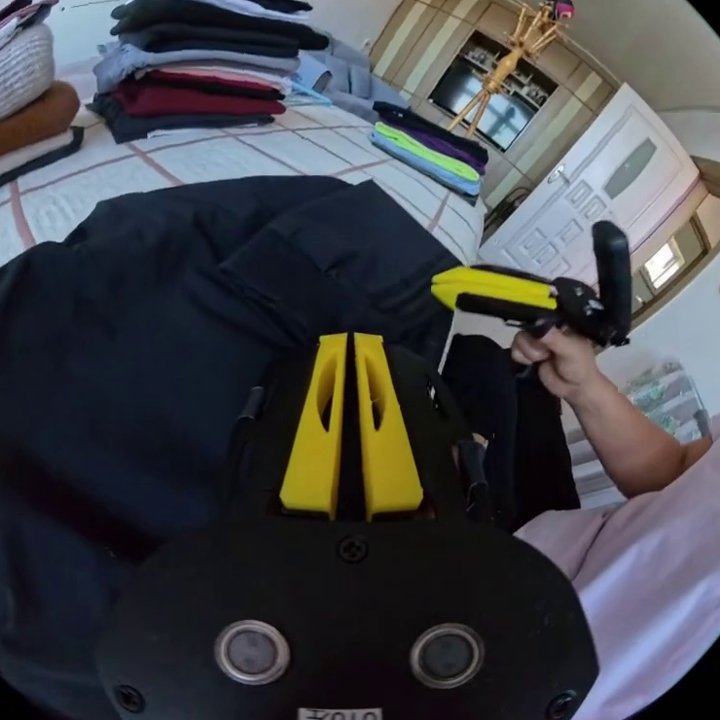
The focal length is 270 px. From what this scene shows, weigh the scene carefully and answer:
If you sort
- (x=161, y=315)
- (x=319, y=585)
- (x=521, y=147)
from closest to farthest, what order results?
(x=319, y=585), (x=161, y=315), (x=521, y=147)

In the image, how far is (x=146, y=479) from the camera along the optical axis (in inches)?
5.17

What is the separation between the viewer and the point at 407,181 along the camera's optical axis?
771mm

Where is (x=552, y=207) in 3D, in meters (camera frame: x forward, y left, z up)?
(2.263, -2.123, 1.585)

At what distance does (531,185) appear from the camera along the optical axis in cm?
343.7

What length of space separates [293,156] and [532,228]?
305.2 cm

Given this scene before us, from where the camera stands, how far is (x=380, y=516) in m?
0.06

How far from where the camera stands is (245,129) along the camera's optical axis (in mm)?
509

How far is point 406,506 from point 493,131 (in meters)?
5.46

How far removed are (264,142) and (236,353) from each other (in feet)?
2.00

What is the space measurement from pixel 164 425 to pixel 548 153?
5395mm

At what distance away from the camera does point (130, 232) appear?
0.582 ft

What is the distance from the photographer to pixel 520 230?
259.7cm

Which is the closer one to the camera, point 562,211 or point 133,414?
point 133,414

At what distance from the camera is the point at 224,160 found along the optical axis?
39.9 centimetres

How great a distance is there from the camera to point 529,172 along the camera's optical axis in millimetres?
3347

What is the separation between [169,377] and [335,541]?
0.18m

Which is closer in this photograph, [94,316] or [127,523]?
[127,523]

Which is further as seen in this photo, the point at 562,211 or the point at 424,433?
the point at 562,211

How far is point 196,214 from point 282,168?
0.34 m

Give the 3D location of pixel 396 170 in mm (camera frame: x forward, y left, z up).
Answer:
(798, -136, 642)

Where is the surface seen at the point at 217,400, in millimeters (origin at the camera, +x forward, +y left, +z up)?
(184, 105, -31)

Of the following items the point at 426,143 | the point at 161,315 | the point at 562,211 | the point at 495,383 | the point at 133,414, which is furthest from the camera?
the point at 562,211
